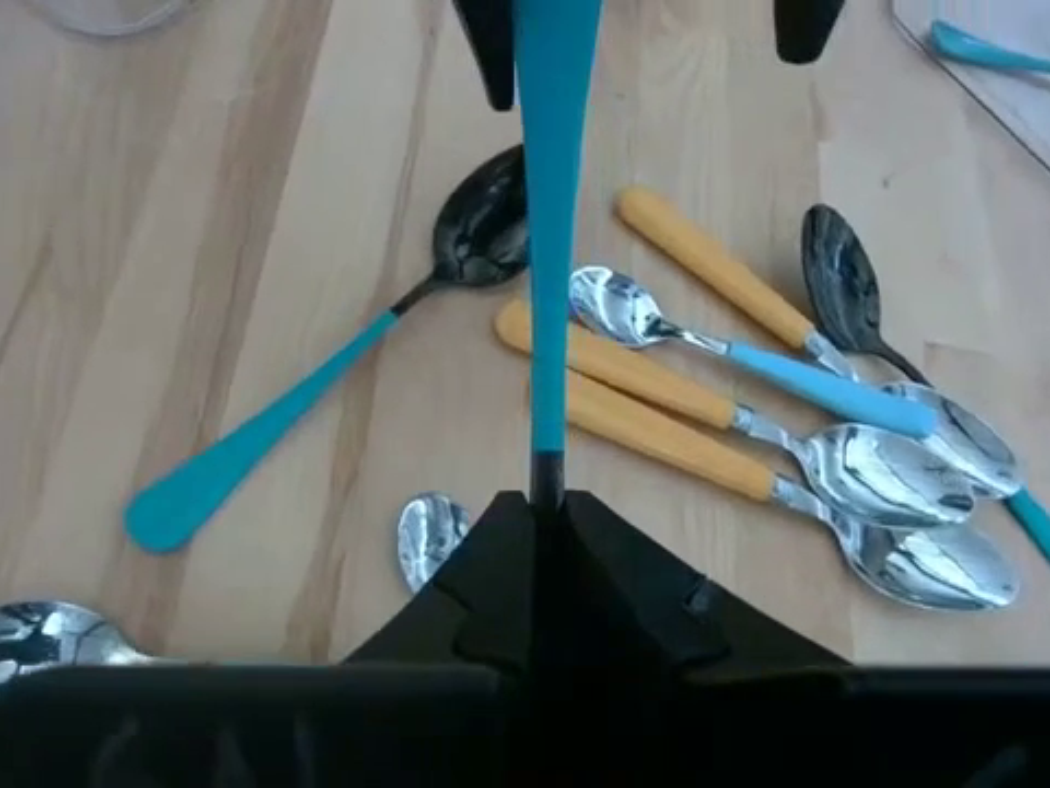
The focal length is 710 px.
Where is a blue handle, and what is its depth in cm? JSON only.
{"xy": [173, 506], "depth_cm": 21.8}
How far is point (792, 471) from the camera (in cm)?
27.3
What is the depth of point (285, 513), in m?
0.23
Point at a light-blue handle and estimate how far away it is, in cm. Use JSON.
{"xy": [841, 395], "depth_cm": 27.7}
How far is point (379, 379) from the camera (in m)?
0.25
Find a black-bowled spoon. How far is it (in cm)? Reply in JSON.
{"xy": [480, 228], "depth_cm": 26.0}
